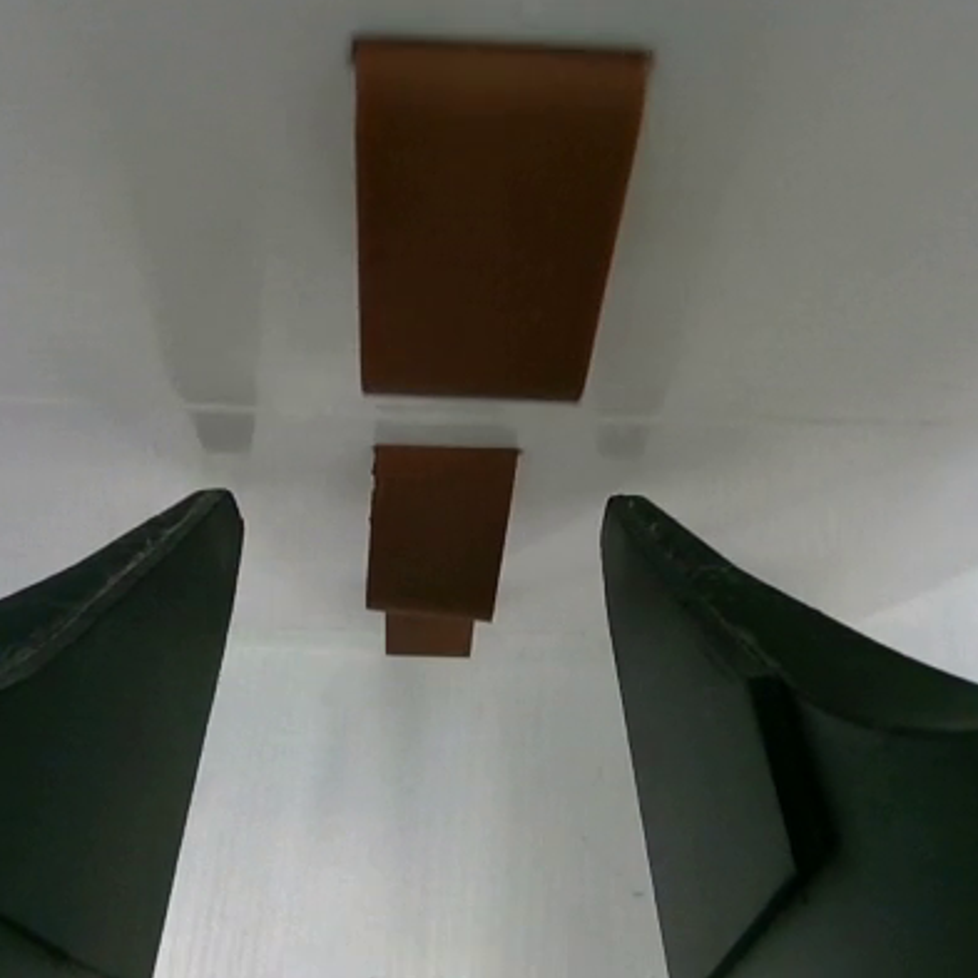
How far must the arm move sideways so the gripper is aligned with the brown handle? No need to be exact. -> Right 4 millimetres.
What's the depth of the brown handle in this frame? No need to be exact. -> 149 millimetres.
